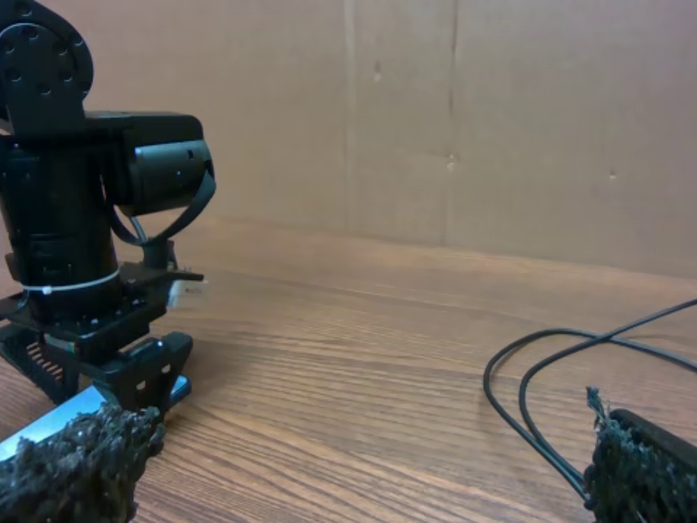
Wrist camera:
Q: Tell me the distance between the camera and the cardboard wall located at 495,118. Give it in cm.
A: Roughly 55.9 cm
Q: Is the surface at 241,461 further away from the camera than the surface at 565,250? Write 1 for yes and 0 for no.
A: 0
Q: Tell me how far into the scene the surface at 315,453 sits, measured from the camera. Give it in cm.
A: Roughly 33.3 cm
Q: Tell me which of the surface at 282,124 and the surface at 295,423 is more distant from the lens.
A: The surface at 282,124
